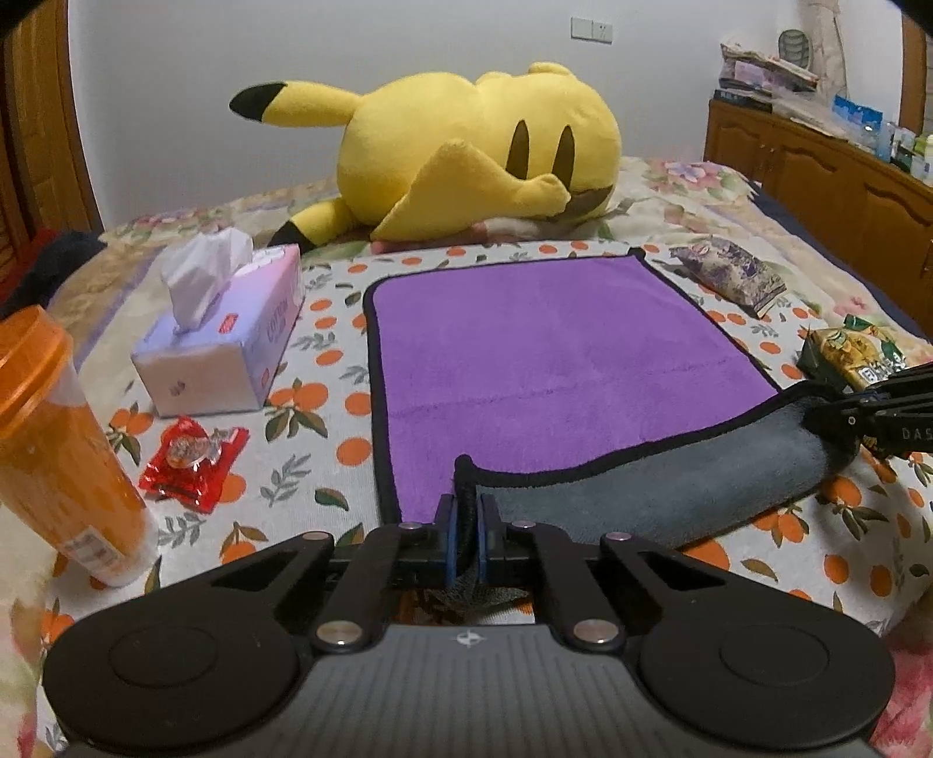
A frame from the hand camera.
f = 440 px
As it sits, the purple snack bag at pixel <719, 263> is 0.038 m tall.
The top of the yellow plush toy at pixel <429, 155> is 0.198 m above the bed.
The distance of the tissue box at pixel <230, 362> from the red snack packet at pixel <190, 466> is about 0.068 m.
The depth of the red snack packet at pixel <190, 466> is 0.211 m.
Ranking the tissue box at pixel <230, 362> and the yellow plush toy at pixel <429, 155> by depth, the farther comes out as the yellow plush toy.
